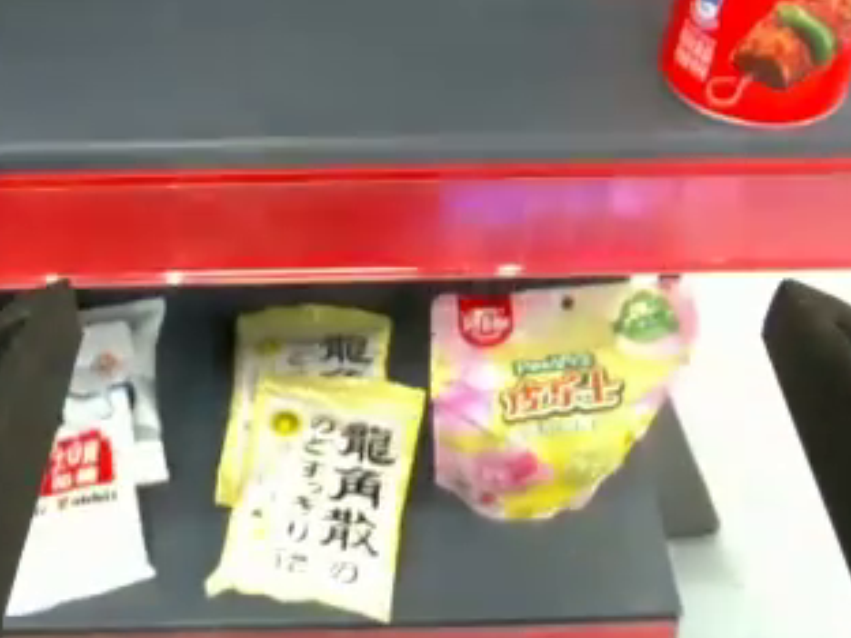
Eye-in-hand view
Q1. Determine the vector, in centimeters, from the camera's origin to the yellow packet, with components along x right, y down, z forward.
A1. (-3.1, 13.7, 65.4)

